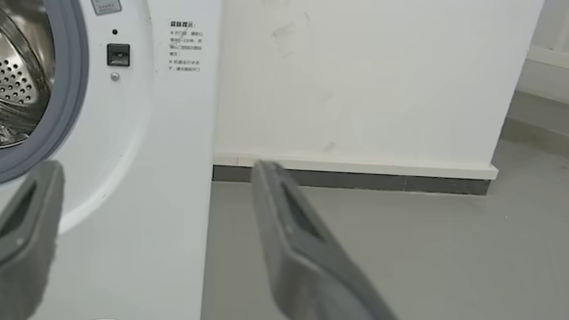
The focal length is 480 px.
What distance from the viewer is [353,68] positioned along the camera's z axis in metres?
1.098

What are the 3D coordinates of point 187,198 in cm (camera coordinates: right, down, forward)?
(-10.2, 4.0, 50.6)

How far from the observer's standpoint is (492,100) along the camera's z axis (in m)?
1.189

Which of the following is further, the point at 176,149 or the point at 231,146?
the point at 231,146

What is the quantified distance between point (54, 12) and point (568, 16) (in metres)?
1.566

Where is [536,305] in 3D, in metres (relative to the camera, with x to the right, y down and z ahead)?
(0.423, 0.252, 0.976)

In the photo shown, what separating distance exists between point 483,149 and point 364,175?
0.871ft

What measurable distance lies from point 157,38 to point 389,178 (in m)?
0.898

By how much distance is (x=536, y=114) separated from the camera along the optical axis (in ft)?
5.529

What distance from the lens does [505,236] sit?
3.800 feet

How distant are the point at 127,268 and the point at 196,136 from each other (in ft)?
0.629

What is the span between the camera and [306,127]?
114.9cm

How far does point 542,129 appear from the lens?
63.46 inches

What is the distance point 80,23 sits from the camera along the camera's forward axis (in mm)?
424

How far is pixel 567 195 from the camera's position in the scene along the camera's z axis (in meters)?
1.355

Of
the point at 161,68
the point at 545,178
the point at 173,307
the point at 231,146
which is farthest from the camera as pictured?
the point at 545,178

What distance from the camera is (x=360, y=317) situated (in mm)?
79

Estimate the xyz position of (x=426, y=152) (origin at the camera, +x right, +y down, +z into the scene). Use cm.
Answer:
(31.0, -2.0, 122.6)

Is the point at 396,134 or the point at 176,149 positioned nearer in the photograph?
the point at 176,149

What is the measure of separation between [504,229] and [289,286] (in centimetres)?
118.2

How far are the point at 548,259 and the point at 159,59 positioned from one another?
3.134ft

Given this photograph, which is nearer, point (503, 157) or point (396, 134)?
point (396, 134)

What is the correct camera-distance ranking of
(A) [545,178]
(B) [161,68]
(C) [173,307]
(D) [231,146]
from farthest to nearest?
1. (A) [545,178]
2. (D) [231,146]
3. (C) [173,307]
4. (B) [161,68]
